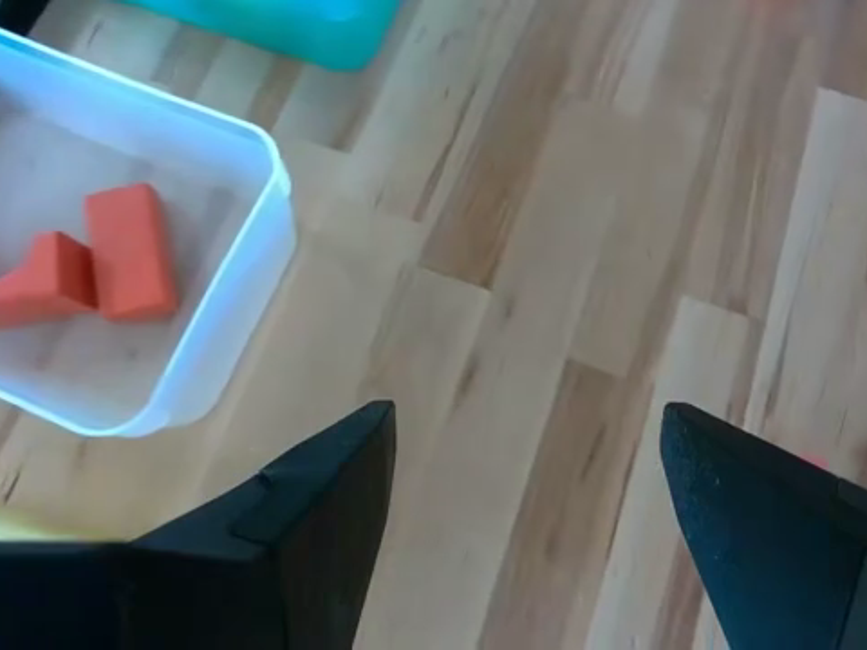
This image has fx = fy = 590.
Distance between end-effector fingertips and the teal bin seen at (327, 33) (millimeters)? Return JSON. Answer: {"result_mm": 243}
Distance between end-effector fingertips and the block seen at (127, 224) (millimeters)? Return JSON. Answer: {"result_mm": 236}
